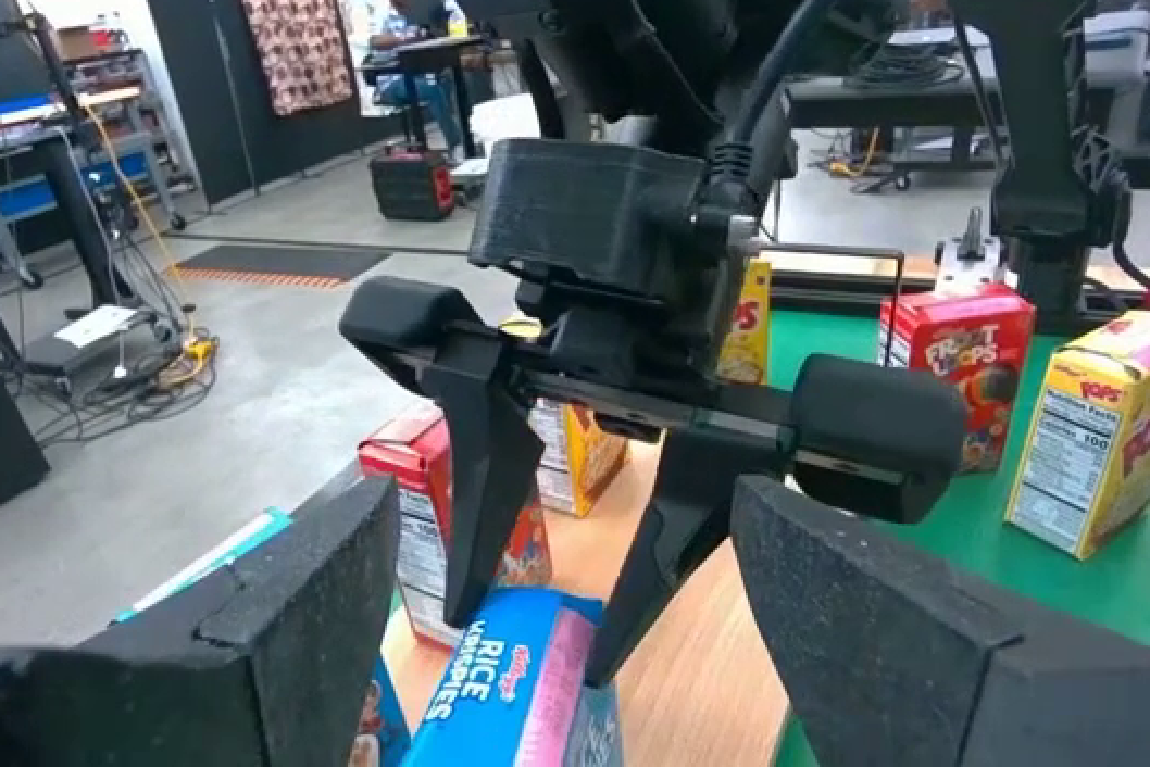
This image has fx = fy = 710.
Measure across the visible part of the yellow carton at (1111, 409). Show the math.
True span ≈ 13.8 cm
Opposite edges: (1065, 548), (1144, 311)
Span in pixels = √((1144 - 1065)² + (548 - 311)²) = 250 px
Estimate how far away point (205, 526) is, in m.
2.047
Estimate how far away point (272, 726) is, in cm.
6.4
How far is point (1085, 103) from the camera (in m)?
0.495
